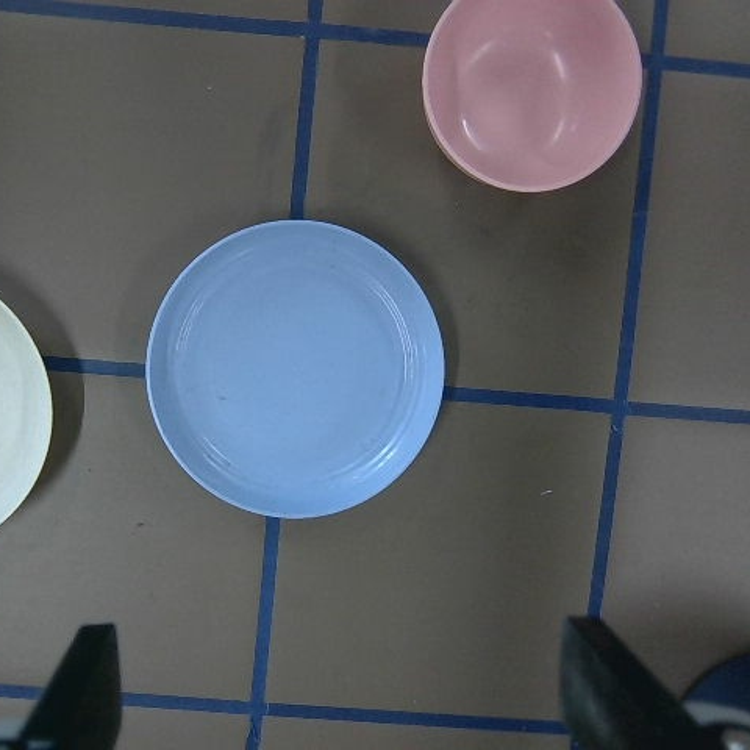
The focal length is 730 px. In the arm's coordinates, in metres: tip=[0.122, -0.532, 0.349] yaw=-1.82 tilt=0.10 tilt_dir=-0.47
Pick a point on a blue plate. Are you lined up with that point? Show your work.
Blue plate: at (297, 355)
Spot straight below the gripper: (289, 450)
Gap right in the image ≈ 0.007 m
Gap up in the image ≈ 0.067 m
Image right, in the arm's axes = (cos(yaw), sin(yaw)) = (cos(-1.82), sin(-1.82)) = (-0.247, -0.969)
Image up, in the arm's axes = (-sin(yaw), cos(yaw)) = (0.969, -0.247)
Move = gap right * image right + gap up * image up = 0.007 * (-0.247, -0.969) + 0.067 * (0.969, -0.247) = (0.063, -0.023) m
New position = tip + move = (0.122, -0.532) + (0.063, -0.023) = (0.185, -0.555) m
Distance to move = sqrt(0.063^2 + (-0.023)^2) = 0.067 m
Lined up (within 0.02 m)? 0.067 >= 0.02, so no
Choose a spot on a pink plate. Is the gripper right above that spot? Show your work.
Pink plate: at (533, 82)
Spot straight below the gripper: (289, 450)
Gap right in the image ≈ 0.170 m
Gap up in the image ≈ 0.248 m
Image right, in the arm's axes = (cos(yaw), sin(yaw)) = (cos(-1.82), sin(-1.82)) = (-0.247, -0.969)
Image up, in the arm's axes = (-sin(yaw), cos(yaw)) = (0.969, -0.247)
Move = gap right * image right + gap up * image up = 0.170 * (-0.247, -0.969) + 0.248 * (0.969, -0.247) = (0.198, -0.226) m
New position = tip + move = (0.122, -0.532) + (0.198, -0.226) = (0.320, -0.758) m
Distance to move = sqrt(0.198^2 + (-0.226)^2) = 0.300 m
Lined up (within 0.02 m)? 0.300 >= 0.02, so no
